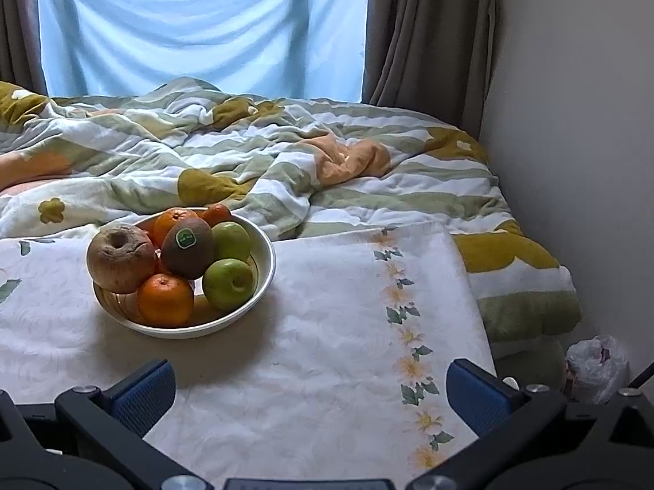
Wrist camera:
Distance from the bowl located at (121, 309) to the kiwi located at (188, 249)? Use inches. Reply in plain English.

It comes to 3.8 in.

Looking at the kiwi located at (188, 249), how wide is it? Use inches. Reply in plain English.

Best guess: 2.1 in.

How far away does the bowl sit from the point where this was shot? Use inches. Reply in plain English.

16.0 in or so.

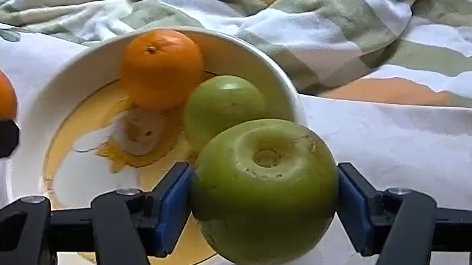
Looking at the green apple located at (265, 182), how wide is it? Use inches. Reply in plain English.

Best guess: 1.6 in.

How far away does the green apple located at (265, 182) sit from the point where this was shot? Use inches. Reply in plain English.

4.4 in or so.

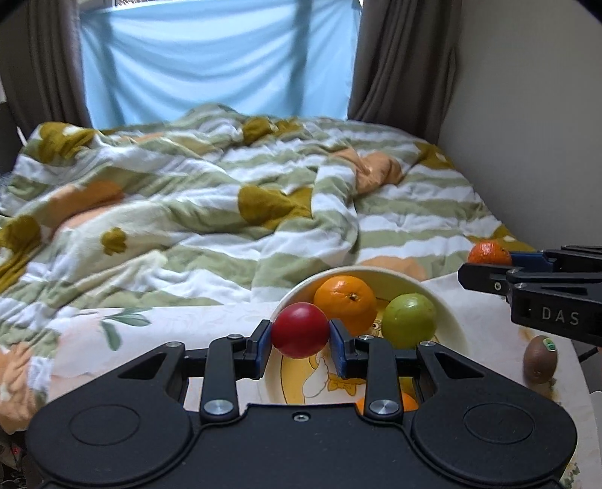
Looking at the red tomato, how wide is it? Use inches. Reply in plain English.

Best guess: 1.2 in.

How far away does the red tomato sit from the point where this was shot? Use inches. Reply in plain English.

5.4 in or so.

